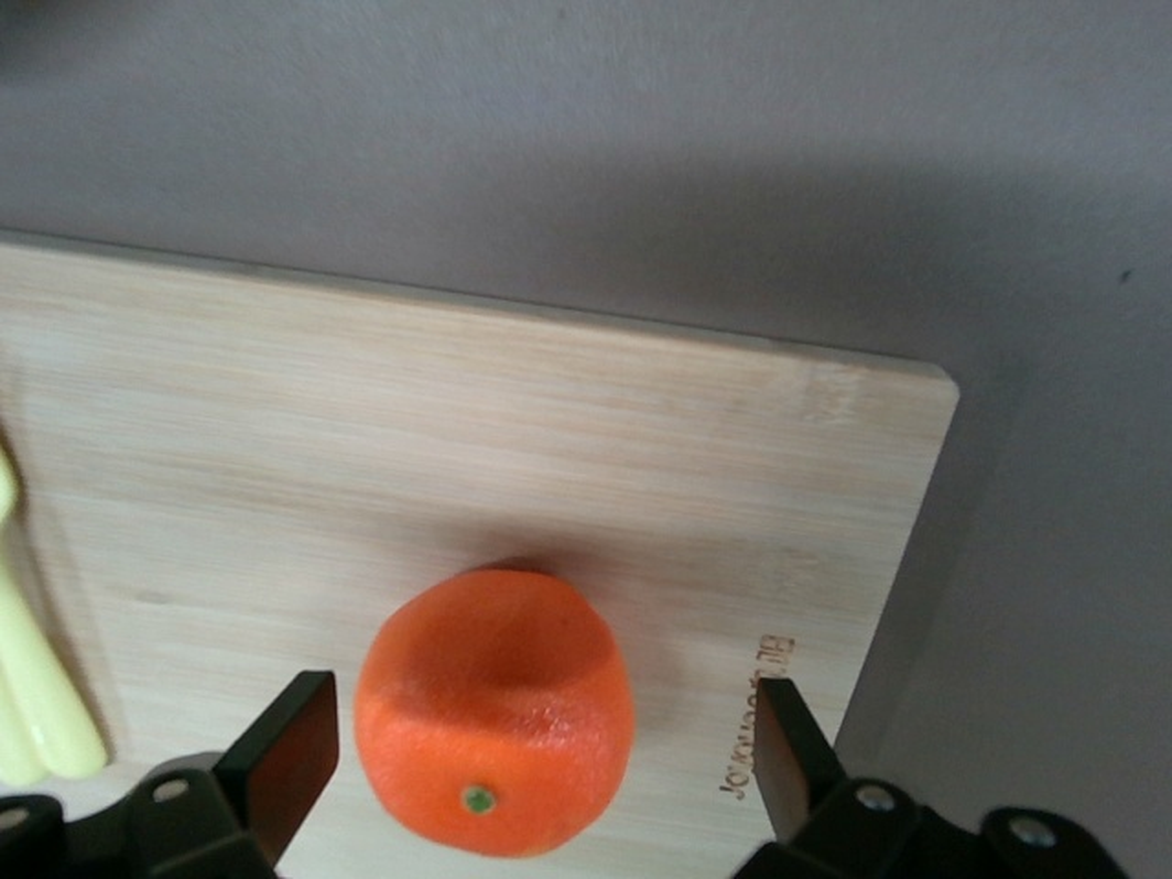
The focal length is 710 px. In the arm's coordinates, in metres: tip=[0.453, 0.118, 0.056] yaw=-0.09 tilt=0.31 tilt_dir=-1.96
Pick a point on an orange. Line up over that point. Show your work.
Orange: at (495, 715)
Spot straight below the gripper: (548, 711)
Error right in the image ≈ -0.012 m
Error up in the image ≈ 0.000 m
Image right, in the arm's axes = (cos(yaw), sin(yaw)) = (cos(-0.09), sin(-0.09)) = (0.996, -0.090)
Image up, in the arm's axes = (-sin(yaw), cos(yaw)) = (0.090, 0.996)
Move = error right · image right + error up · image up = -0.012 · (0.996, -0.090) + 0.000 · (0.090, 0.996) = (-0.012, 0.001) m
Goal = tip + move = (0.453, 0.118) + (-0.012, 0.001) = (0.441, 0.119) m
Distance to move = √((-0.012)² + 0.001²) = 0.012 m
Lined up to begin with (within 0.02 m)? 0.012 < 0.02, so yes
